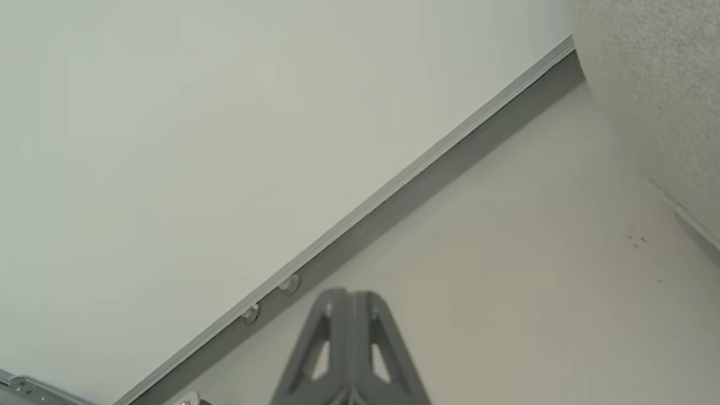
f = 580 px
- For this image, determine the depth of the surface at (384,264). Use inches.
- Looks like 31.8 in.
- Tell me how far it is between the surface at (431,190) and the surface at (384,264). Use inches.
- They're about 5.0 in apart.
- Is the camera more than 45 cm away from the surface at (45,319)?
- Yes.
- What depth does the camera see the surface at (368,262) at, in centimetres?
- It's 83.5 cm away.
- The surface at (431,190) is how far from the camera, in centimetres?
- 83.8 cm or so.
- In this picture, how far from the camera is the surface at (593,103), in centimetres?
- Its depth is about 73.4 cm.
